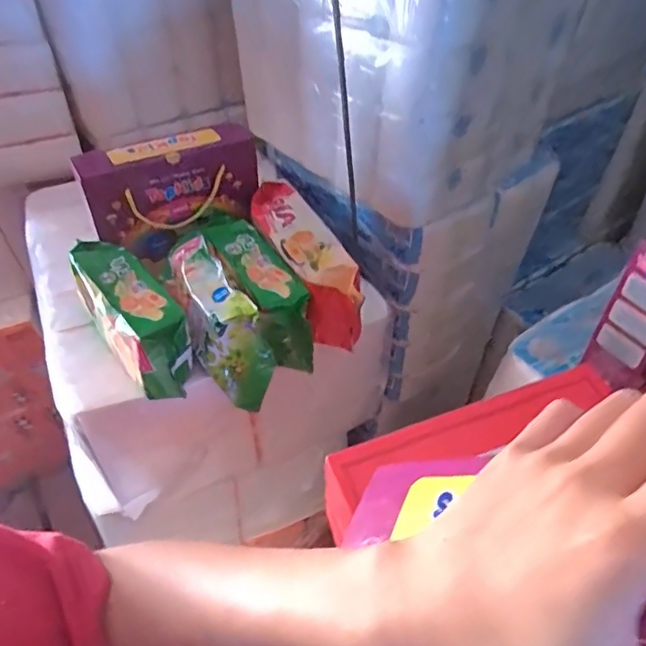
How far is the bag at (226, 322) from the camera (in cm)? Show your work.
Opposite edges: (185, 239), (258, 411)
Real size ~ 25.6 cm
Apparent size = sqrt((258 - 185)**2 + (411 - 239)**2) = 187 px
Focal length ~ 530 px
Depth = focal length * real size / apparent size = 530 * 25.6 / 187 = 72.6 cm
